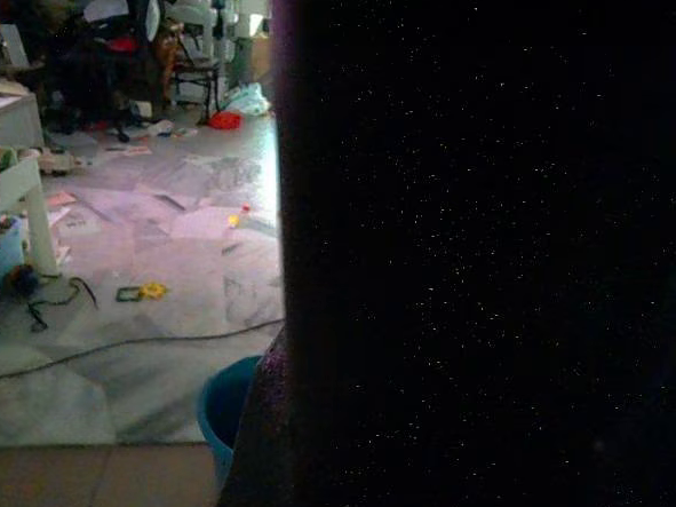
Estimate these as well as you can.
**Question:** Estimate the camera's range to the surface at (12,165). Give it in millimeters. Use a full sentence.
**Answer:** The estimated depth of the surface at (12,165) from the camera is 1169 mm.

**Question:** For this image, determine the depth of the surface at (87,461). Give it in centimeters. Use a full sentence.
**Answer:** Looking through the camera, the surface at (87,461) is about 93 cm away.

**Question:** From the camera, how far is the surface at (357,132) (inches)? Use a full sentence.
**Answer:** Looking through the camera, the surface at (357,132) is about 2 in away.

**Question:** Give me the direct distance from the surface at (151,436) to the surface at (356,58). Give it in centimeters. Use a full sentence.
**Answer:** Measured in 3D, the distance from the surface at (151,436) to the surface at (356,58) is 110 cm.

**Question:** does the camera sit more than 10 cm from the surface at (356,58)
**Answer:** No

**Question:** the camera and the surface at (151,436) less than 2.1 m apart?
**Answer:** Yes

